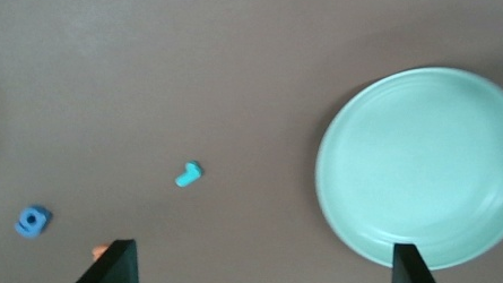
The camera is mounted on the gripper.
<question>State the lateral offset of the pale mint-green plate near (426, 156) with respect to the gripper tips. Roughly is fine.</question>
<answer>right 0.14 meters</answer>
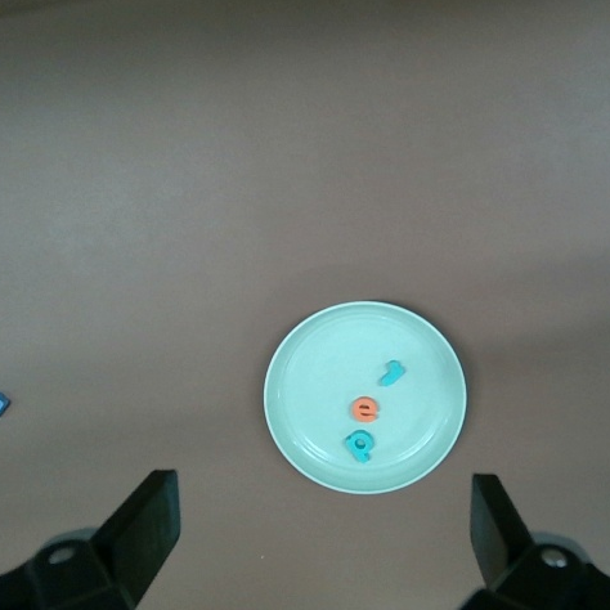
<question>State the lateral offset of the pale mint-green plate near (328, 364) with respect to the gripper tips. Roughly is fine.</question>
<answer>left 0.02 meters</answer>
